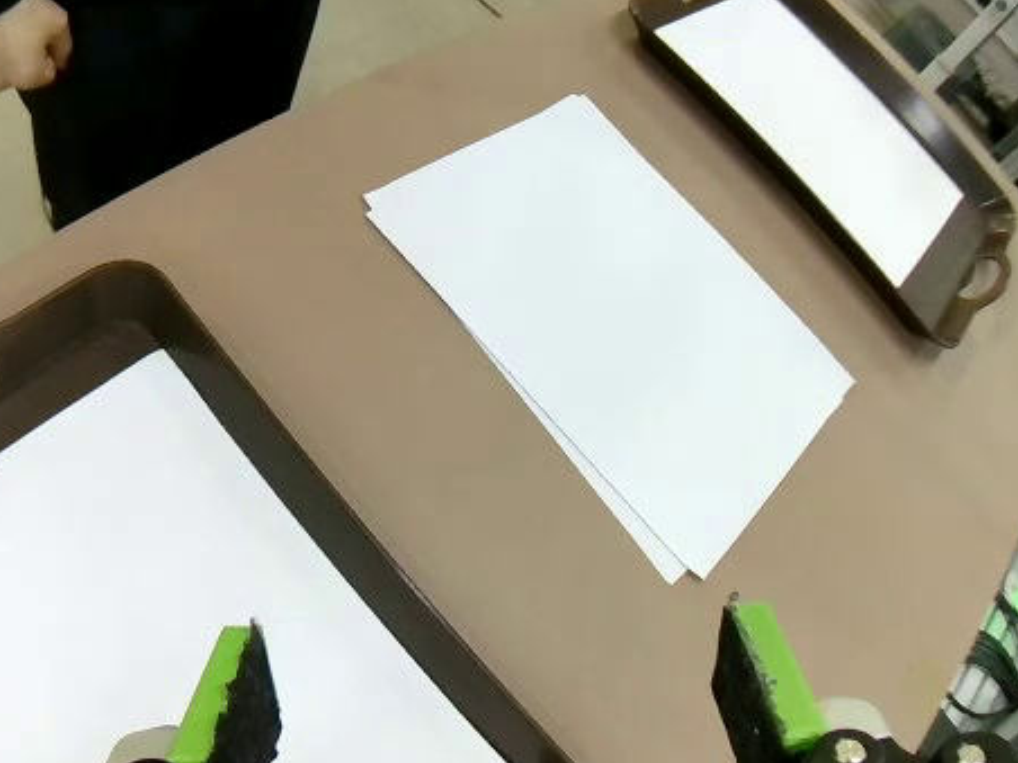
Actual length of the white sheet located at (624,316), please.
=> ~30.0cm
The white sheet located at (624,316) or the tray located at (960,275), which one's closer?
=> The white sheet
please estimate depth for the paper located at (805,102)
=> ~66.1cm
